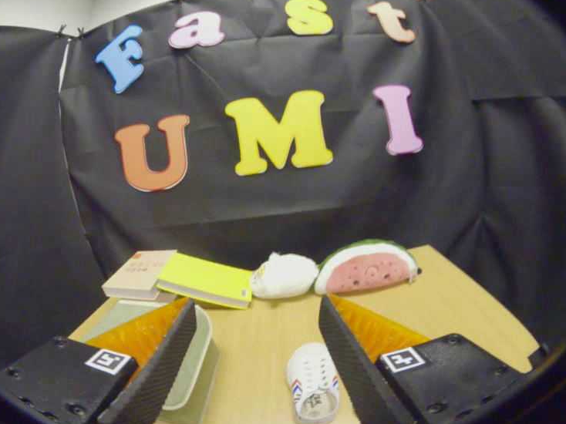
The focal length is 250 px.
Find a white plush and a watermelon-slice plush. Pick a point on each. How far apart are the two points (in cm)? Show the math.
White plush: pixel (284, 276), depth ≈ 59.9 cm
Watermelon-slice plush: pixel (370, 264), depth ≈ 57.3 cm
Offset in the image plane ≈ 22.3 cm
Depth offset = 59.9 - 57.3 = 2.6 cm
Total distance = sqrt(offset in the image plane^2 + depth offset^2) = sqrt(22.3^2 + 2.6^2) = 22.5 cm
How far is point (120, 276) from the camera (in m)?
0.553
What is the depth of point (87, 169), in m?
0.829
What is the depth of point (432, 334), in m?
0.334
